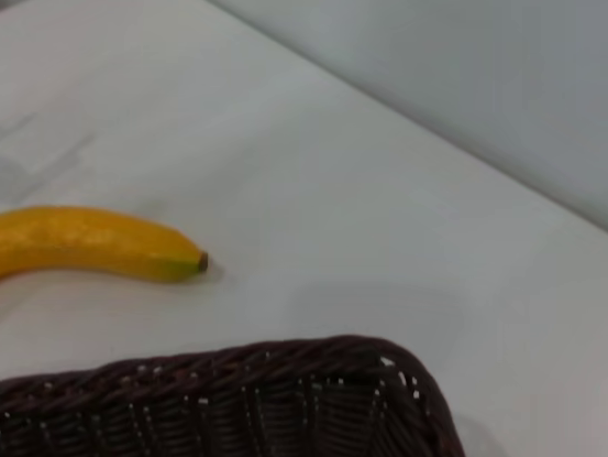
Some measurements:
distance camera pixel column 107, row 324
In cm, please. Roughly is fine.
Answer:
Roughly 44 centimeters
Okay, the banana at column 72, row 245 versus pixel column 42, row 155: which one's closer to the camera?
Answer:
The banana at column 72, row 245
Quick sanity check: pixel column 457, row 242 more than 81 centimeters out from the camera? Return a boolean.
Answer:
False
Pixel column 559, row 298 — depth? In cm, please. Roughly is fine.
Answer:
Roughly 41 centimeters
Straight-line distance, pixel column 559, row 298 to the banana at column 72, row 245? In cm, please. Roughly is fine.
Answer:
Roughly 31 centimeters
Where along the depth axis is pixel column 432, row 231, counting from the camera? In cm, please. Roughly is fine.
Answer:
Roughly 46 centimeters
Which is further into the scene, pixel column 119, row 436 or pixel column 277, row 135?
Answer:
Pixel column 277, row 135
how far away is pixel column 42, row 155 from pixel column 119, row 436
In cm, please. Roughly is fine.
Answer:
Roughly 35 centimeters
